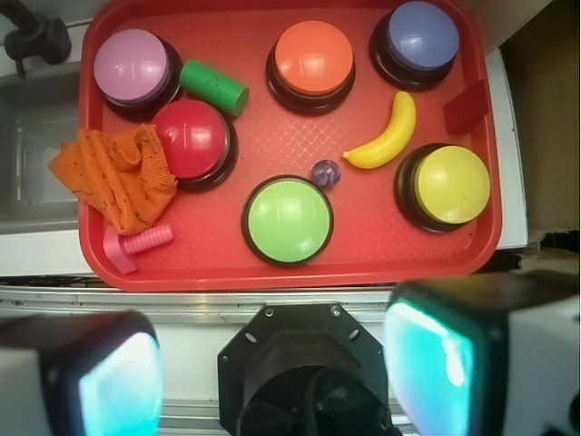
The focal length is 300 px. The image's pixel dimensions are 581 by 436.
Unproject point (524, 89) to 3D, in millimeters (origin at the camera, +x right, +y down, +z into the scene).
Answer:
(277, -148, 305)

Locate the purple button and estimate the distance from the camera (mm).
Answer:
(422, 37), 270 mm

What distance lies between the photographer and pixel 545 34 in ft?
0.87

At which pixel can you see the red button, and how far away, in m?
[192, 138], 0.259 m

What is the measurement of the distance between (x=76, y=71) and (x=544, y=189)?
50.8 cm

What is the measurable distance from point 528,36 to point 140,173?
0.43 meters

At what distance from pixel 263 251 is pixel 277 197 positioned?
0.160ft

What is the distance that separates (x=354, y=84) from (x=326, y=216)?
143 millimetres

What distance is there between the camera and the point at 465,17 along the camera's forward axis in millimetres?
294

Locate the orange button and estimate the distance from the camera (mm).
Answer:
(313,61), 264 mm

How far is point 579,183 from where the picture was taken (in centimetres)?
25.0

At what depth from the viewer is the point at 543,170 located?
0.29m

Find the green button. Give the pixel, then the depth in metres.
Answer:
[288,221], 0.262 metres

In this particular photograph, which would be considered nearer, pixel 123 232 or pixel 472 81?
pixel 123 232

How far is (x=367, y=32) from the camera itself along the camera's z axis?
30.5 cm

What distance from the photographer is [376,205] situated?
0.29 m

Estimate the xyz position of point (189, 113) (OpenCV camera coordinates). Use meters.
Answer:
(-0.076, -0.096, 0.261)

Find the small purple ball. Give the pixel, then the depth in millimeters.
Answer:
[326,173], 271 millimeters

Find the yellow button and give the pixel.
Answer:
(451,184)

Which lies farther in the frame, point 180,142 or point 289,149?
point 289,149

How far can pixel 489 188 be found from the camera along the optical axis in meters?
0.27

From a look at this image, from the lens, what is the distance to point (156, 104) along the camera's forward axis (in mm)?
276
